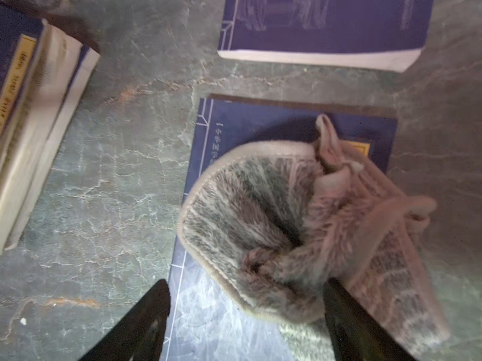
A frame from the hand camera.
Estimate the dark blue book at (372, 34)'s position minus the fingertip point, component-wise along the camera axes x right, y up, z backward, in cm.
(7.7, 13.2, -2.8)
